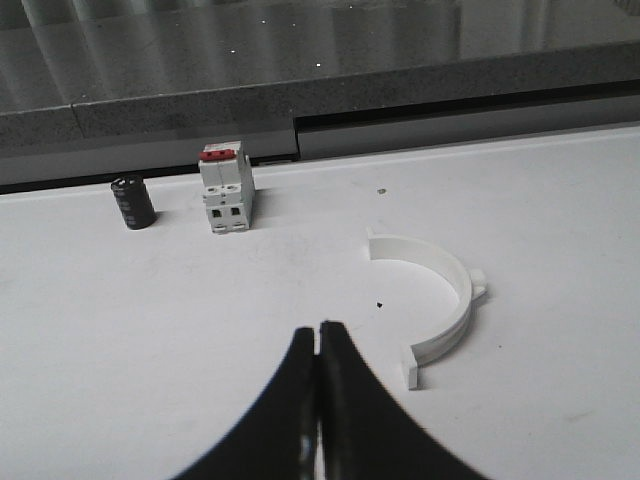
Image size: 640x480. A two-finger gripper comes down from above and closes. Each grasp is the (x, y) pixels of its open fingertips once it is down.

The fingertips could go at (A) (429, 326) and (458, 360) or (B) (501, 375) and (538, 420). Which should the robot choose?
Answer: A

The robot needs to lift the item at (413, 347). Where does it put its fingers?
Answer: [[442, 292], [497, 285]]

